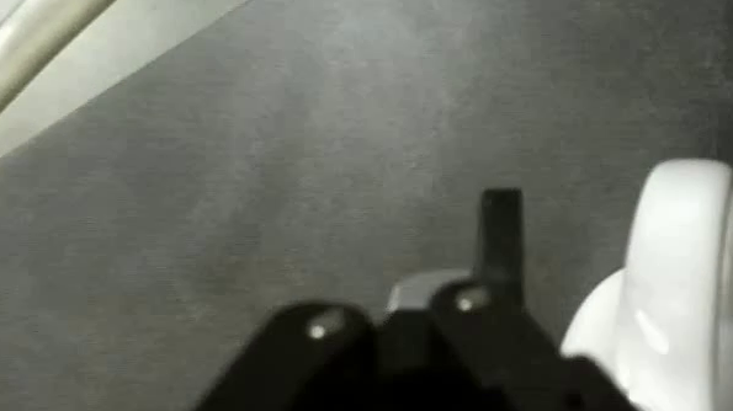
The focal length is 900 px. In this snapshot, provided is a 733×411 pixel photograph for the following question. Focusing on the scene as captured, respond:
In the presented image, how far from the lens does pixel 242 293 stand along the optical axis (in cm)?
30.4

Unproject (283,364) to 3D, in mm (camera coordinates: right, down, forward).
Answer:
(-9, 19, 111)

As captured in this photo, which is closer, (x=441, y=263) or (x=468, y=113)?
(x=468, y=113)

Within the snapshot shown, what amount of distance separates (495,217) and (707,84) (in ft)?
0.29

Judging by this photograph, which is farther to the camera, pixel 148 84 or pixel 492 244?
pixel 148 84

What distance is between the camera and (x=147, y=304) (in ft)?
1.06

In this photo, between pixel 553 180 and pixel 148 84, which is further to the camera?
pixel 148 84

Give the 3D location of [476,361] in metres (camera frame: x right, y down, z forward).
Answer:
(0.013, 0.019, 0.109)

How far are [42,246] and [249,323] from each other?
7.8 centimetres

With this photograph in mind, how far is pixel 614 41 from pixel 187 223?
15.1cm

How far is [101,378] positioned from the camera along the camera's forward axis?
353 mm

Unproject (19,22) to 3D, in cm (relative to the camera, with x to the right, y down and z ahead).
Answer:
(-14.3, -7.8, 40.6)

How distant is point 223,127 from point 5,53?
18.5 centimetres

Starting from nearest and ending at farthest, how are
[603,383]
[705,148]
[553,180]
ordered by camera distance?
[603,383]
[705,148]
[553,180]

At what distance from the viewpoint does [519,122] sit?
0.23 metres

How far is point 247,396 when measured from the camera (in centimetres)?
10.5

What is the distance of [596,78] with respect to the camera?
0.715ft

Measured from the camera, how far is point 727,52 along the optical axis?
20.1 centimetres

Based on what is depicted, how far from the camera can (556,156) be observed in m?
0.23

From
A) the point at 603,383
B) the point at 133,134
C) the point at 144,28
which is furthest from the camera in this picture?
the point at 144,28

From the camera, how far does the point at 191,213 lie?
0.973 ft

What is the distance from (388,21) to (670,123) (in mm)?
77

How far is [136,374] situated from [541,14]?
207 millimetres
